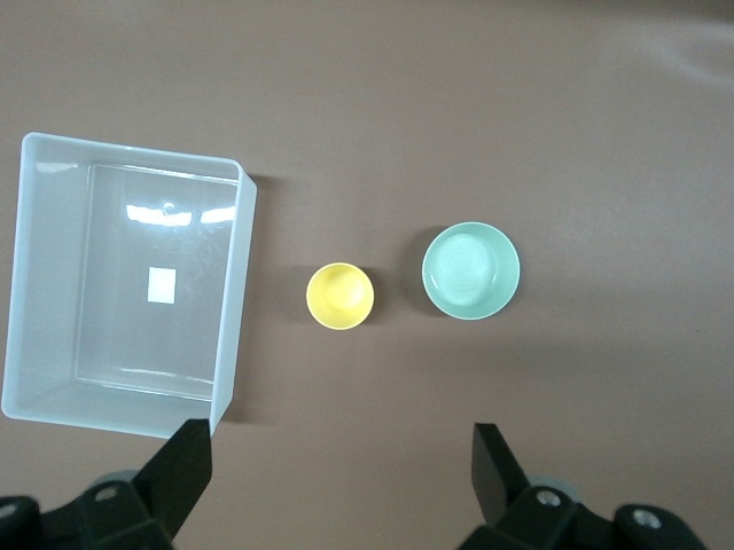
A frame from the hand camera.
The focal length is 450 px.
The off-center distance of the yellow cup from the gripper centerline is 3 centimetres to the left.
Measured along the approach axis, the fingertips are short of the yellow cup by 43 centimetres.
